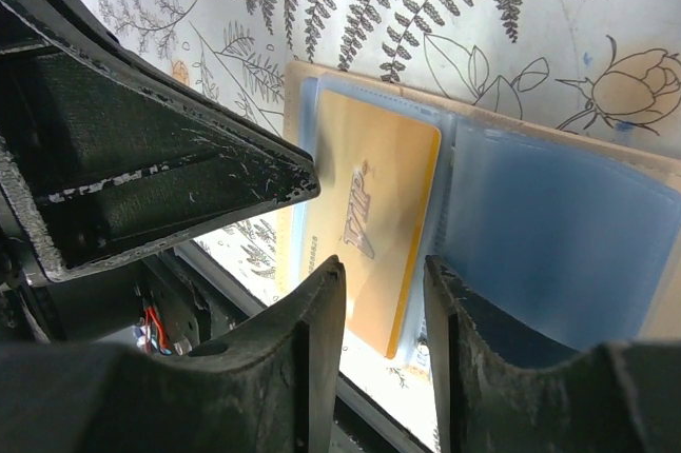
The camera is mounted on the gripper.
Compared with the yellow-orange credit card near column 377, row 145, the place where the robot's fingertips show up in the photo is lower.
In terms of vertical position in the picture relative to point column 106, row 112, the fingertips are further down.
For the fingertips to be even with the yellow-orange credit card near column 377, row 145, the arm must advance 3 cm.
